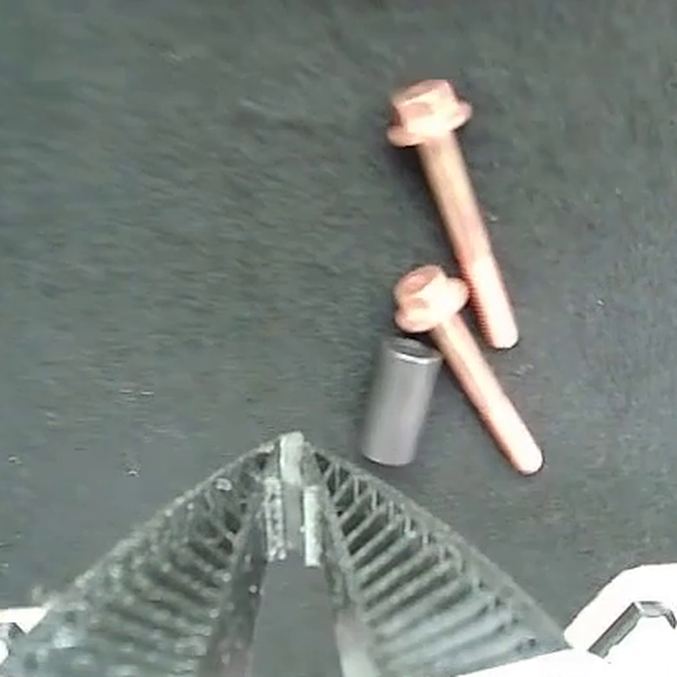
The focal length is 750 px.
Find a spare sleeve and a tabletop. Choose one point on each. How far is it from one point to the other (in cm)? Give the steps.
Spare sleeve: at (399, 401), depth ≈ 21.1 cm
Tabletop: at (50, 222), depth ≈ 19.0 cm
Difference across the image ≈ 10.0 cm
Depth difference = 21.1 - 19.0 = 2.1 cm
Total distance = sqrt(difference across the image^2 + depth difference^2) = sqrt(10.0^2 + 2.1^2) = 10.2 cm
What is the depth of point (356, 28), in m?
0.181
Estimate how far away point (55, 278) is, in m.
0.195
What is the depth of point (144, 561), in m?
0.098
